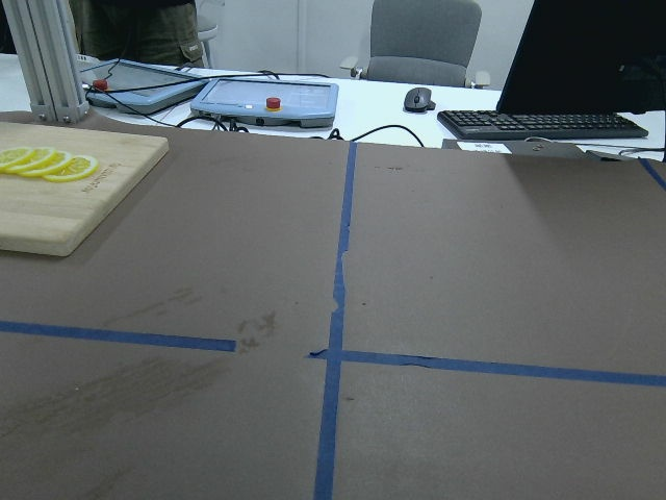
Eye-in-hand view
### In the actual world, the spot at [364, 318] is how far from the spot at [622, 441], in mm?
The distance is about 187 mm.

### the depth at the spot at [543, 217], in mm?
Somewhere near 531 mm.

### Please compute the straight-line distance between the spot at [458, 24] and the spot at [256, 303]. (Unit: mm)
Somewhere around 1897 mm.

